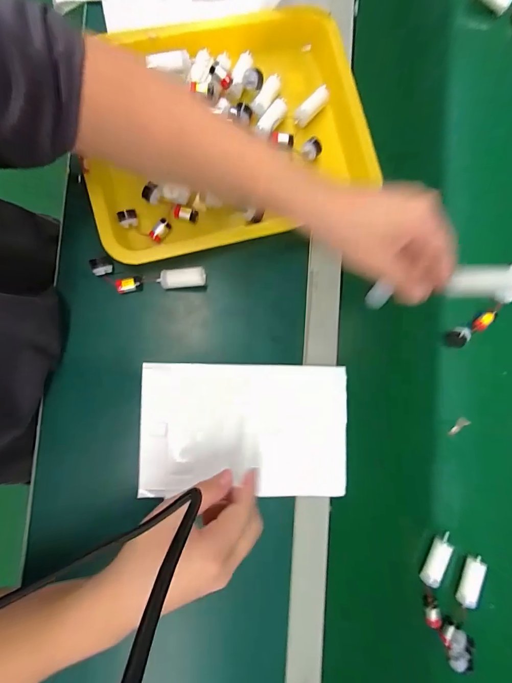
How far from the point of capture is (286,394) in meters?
0.397

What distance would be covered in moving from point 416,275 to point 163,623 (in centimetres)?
51.4

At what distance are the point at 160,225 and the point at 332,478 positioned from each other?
0.354 m

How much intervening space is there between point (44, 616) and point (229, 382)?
0.257 metres

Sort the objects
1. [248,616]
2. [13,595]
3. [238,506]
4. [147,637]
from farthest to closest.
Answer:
[248,616] > [238,506] > [13,595] > [147,637]

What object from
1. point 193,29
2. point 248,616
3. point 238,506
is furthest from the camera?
point 248,616

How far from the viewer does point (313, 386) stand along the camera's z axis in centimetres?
39.9

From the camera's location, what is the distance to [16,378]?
0.309 meters

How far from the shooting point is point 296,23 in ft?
1.327

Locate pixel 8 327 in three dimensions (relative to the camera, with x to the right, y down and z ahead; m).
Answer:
(-0.209, -0.012, 0.285)

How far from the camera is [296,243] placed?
0.432 m

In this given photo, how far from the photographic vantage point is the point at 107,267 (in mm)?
379

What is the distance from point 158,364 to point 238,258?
0.167 meters

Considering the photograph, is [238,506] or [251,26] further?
[251,26]

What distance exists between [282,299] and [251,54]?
11.89 inches

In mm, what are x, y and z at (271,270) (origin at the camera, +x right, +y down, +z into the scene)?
(21, -93, 444)

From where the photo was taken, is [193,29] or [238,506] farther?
[193,29]

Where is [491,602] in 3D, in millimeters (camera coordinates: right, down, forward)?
(305, 338, 436)

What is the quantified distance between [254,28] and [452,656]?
78.8cm

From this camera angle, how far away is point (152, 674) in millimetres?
396

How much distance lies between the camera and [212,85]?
1.311 ft

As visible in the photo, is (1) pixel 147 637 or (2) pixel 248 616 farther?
(2) pixel 248 616

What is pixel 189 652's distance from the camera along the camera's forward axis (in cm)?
41.6
